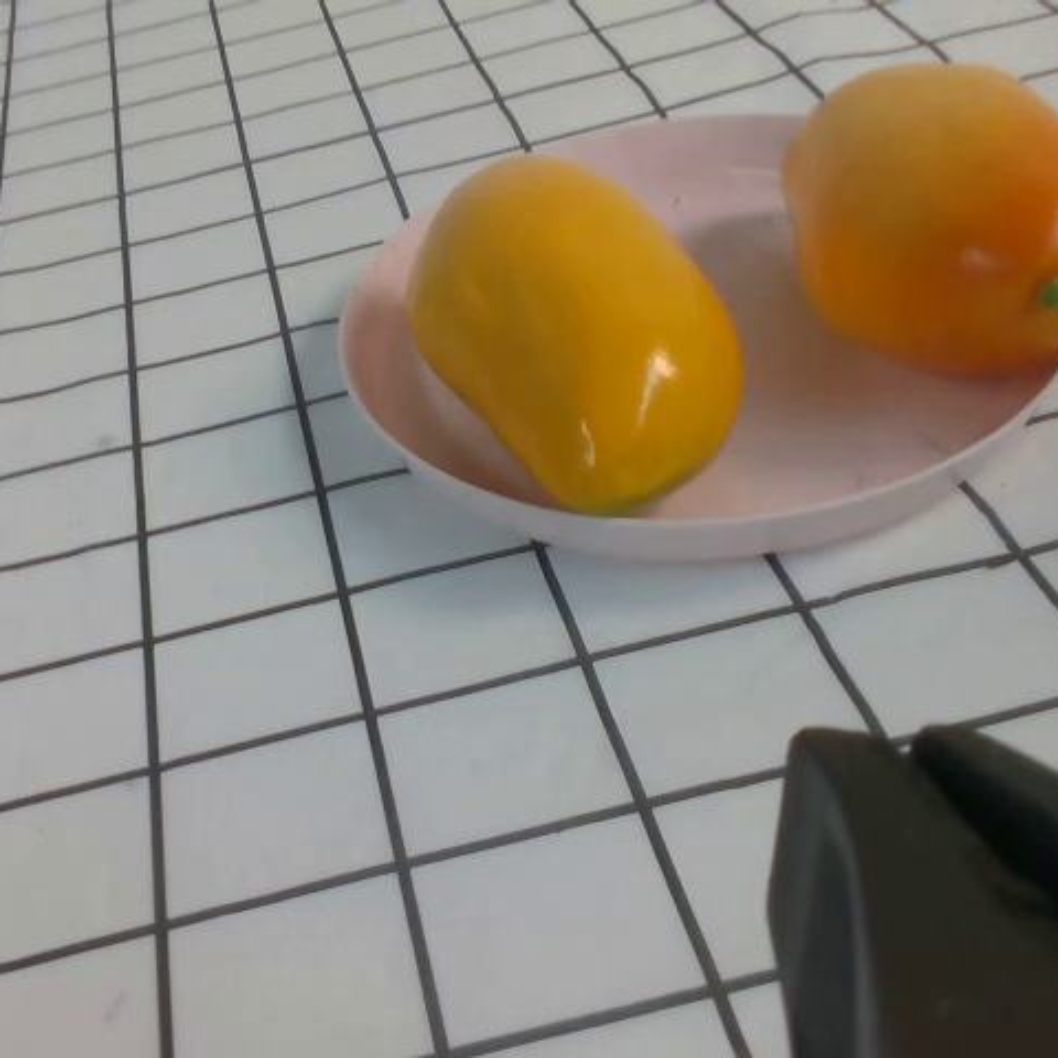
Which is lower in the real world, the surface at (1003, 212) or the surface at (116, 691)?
The surface at (116, 691)

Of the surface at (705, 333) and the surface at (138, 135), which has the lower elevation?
The surface at (138, 135)

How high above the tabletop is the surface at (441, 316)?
Roughly 4.2 cm

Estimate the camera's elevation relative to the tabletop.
Roughly 21.6 cm

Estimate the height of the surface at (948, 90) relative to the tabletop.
Roughly 6.1 cm

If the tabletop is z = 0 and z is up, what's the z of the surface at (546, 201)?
Roughly 6.0 cm

